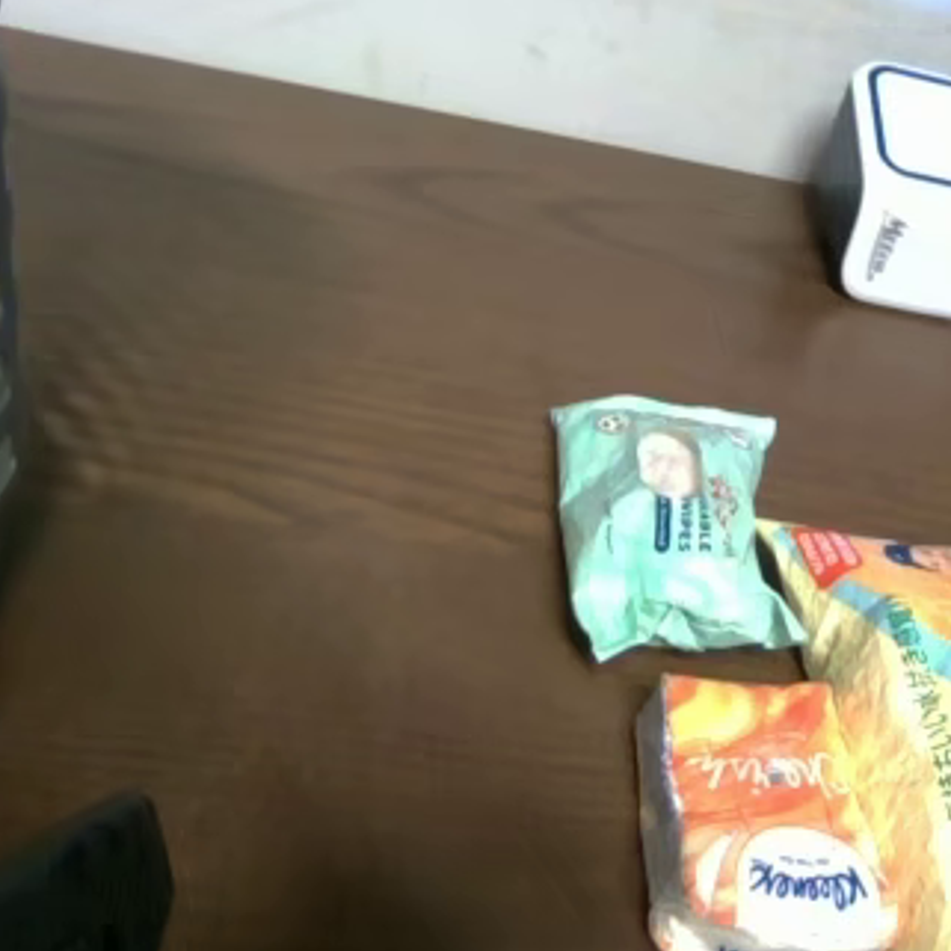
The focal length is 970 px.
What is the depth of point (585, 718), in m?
0.278
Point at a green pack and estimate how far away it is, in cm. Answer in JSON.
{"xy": [662, 463], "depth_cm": 31.8}
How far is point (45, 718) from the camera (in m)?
0.240
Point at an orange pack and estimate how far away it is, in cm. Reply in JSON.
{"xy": [762, 845], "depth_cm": 23.2}
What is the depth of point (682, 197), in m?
0.546
